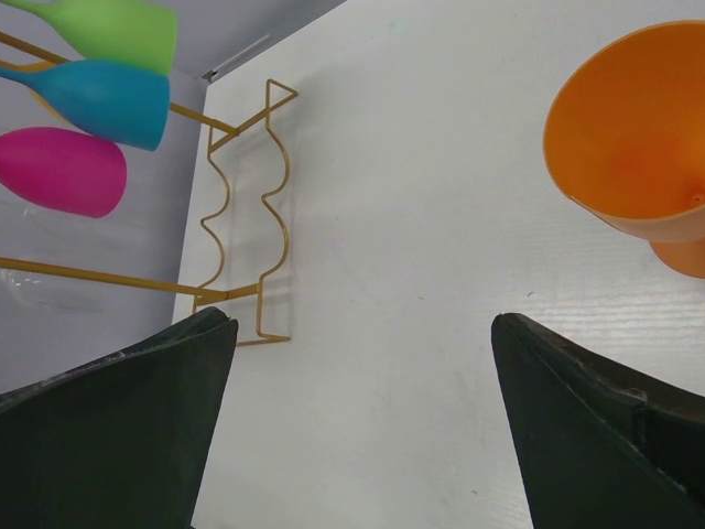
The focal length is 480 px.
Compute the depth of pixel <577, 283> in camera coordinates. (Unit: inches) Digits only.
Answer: 14
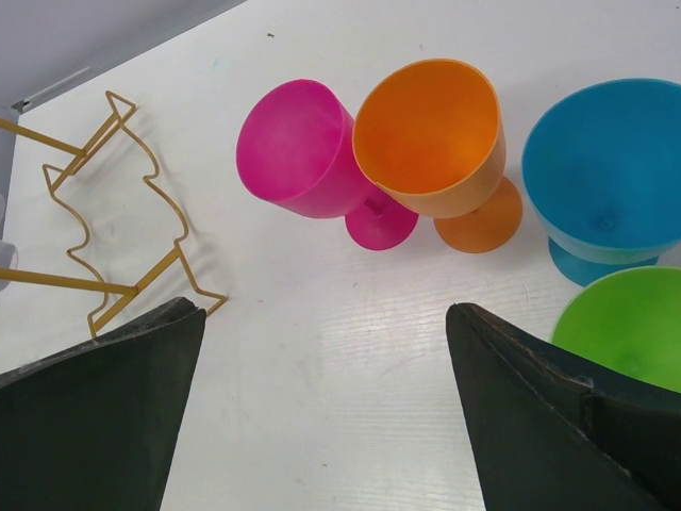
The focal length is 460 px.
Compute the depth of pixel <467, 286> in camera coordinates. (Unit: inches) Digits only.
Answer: 15
